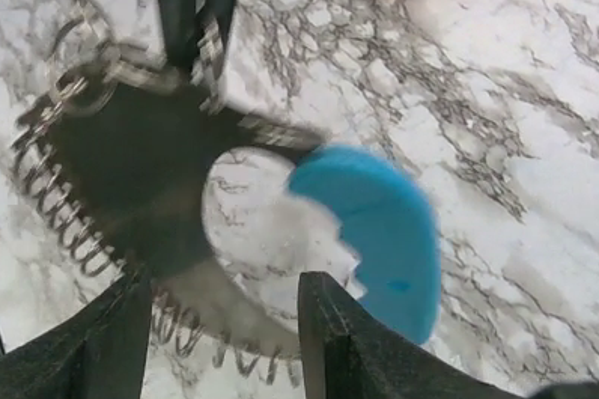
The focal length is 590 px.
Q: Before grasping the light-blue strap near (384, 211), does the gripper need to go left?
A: No
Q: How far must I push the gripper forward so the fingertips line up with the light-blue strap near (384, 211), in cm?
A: 1.4
